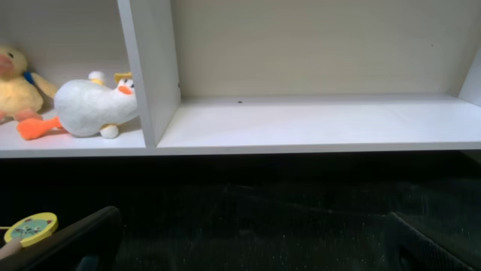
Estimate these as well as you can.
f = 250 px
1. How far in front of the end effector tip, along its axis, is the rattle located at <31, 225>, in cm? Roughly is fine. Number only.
14
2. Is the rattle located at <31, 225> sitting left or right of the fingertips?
left
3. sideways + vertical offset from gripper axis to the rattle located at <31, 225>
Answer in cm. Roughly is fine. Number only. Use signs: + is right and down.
(-26, 16)
